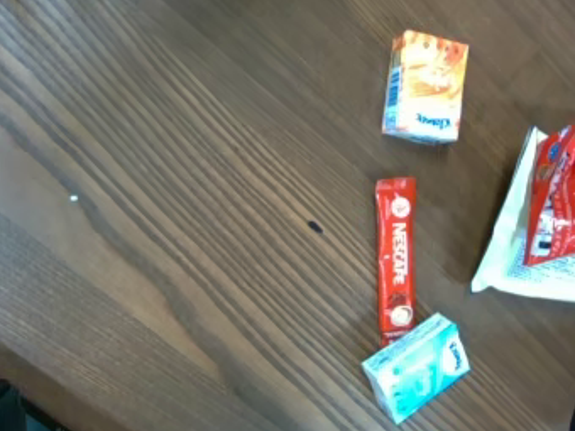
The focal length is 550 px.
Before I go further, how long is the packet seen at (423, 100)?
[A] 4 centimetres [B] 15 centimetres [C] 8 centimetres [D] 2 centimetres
[C] 8 centimetres
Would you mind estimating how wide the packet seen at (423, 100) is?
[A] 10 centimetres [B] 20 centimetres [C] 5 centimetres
[C] 5 centimetres
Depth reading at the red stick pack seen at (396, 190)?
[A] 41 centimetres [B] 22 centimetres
[A] 41 centimetres
